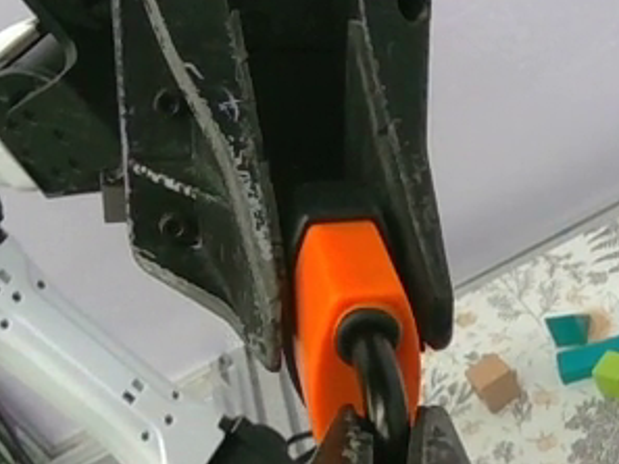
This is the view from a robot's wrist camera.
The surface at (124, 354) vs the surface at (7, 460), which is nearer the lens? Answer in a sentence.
Checking the surface at (124, 354) against the surface at (7, 460), the one with less depth is the surface at (124, 354).
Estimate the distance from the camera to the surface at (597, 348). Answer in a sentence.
Measured from the camera, the surface at (597, 348) is 69.4 centimeters away.
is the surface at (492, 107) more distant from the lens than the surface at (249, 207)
Yes
